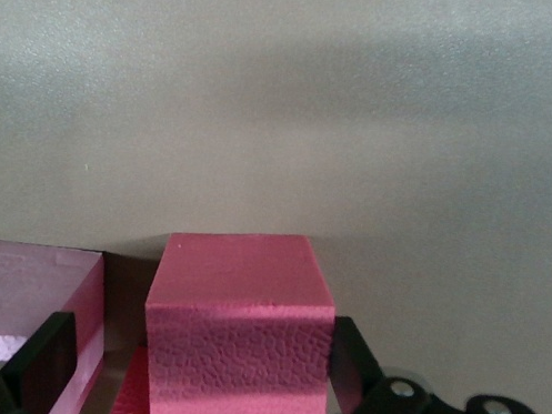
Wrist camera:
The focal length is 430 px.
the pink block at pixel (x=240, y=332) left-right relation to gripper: right
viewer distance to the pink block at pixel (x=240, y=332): 5.4 in
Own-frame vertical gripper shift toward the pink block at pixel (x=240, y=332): up
